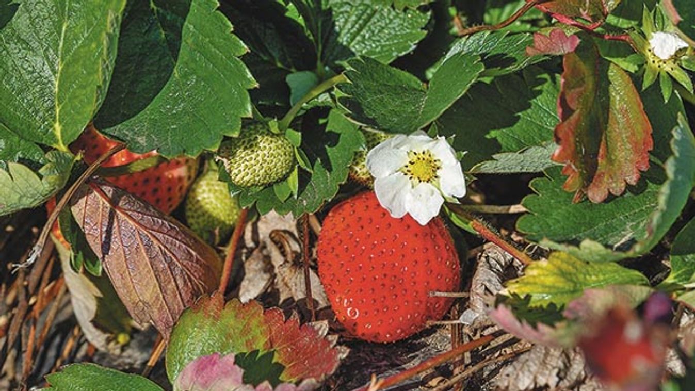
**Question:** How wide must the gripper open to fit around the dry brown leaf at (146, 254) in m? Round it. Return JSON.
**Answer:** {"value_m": 0.02}

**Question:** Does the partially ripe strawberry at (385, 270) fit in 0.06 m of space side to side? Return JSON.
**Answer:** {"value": true}

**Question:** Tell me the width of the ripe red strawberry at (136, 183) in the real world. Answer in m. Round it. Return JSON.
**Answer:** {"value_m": 0.03}

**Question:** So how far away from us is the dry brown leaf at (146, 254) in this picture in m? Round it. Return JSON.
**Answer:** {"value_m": 0.34}

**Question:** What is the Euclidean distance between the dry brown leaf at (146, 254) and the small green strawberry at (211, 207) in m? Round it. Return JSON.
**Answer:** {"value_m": 0.04}

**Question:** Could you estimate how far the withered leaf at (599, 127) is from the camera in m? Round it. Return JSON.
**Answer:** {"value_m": 0.31}

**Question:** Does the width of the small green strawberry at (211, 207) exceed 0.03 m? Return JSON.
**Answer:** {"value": false}

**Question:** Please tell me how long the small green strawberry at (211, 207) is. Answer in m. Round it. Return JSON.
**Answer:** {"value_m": 0.02}

